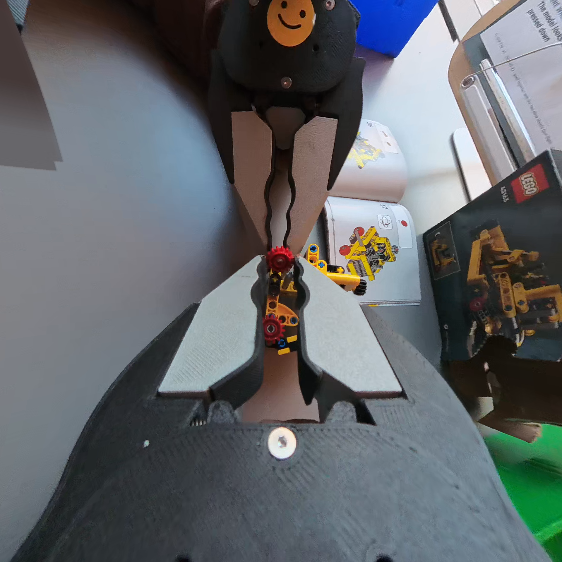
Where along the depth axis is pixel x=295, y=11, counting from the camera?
0.124 meters
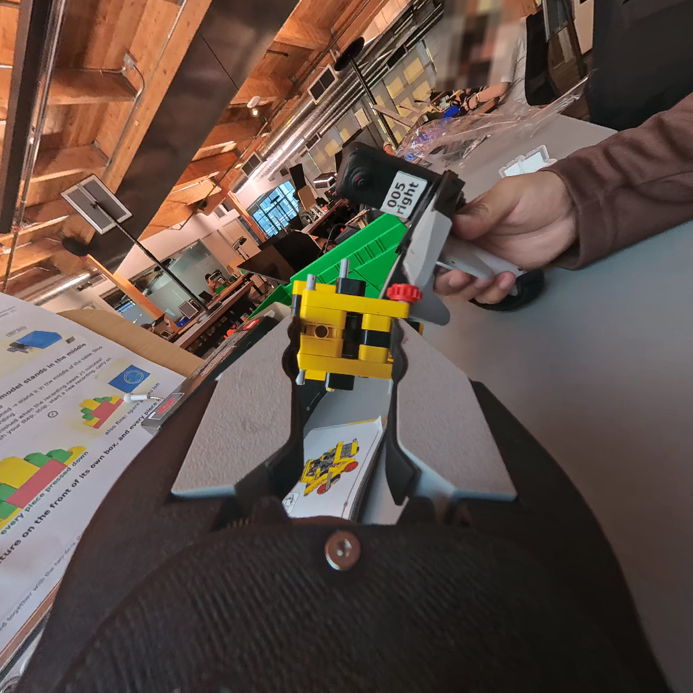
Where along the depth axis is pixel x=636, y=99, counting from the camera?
0.758 meters
